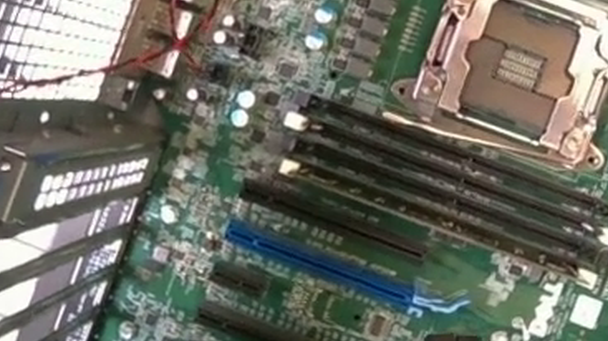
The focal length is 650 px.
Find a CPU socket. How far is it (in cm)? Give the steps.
Pixel: (517, 65)
Opposite edges: (433, 39), (603, 96)
Span in pixels = sqrt((603 - 433)**2 + (96 - 39)**2) = 179 px
Physical span ~ 8.1 cm
Distance from the camera = focal length * physical span / span in pixels = 650 * 8.1 / 179 = 29.4 cm
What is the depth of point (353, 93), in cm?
30.3
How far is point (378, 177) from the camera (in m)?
0.300
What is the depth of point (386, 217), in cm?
30.1
